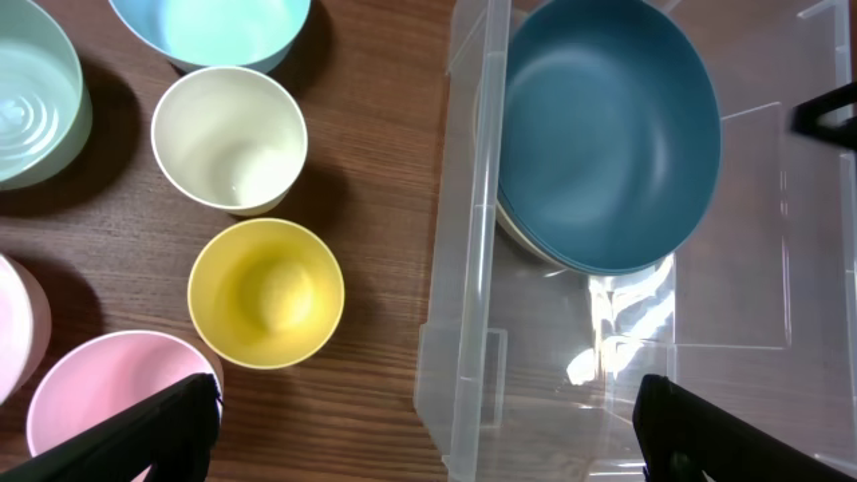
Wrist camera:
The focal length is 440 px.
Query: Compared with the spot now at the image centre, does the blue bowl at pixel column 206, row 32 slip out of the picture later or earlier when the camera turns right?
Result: earlier
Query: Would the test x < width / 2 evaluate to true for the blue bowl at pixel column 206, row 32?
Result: yes
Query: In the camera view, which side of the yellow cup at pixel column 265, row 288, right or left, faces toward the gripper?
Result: right
